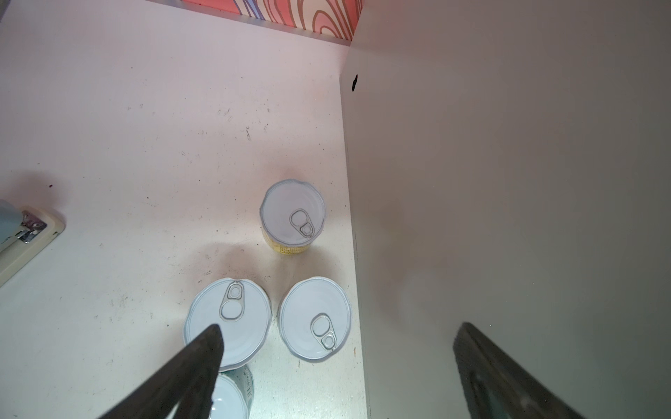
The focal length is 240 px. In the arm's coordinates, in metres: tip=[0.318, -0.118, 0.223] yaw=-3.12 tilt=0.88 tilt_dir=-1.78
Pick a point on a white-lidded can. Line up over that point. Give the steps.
White-lidded can: pixel (231, 304)
Where the gripper would land: (293, 320)
Offset right in the picture ≈ -0.059 m
Offset up in the picture ≈ 0.013 m
Picture right, in the arm's axes = (cos(yaw), sin(yaw)) = (cos(-3.12), sin(-3.12)) = (-1.000, -0.022)
Picture up, in the arm's axes = (-sin(yaw), cos(yaw)) = (0.022, -1.000)
Move = offset right × picture right + offset up × picture up = -0.059 × (-1.000, -0.022) + 0.013 × (0.022, -1.000) = (0.059, -0.012) m
Goal = tip + move = (0.318, -0.118) + (0.059, -0.012) = (0.377, -0.130) m
Distance to move = √(0.059² + (-0.012)²) = 0.060 m
Lined up to begin with (within 0.02 m)? 0.060 ≥ 0.02, so no
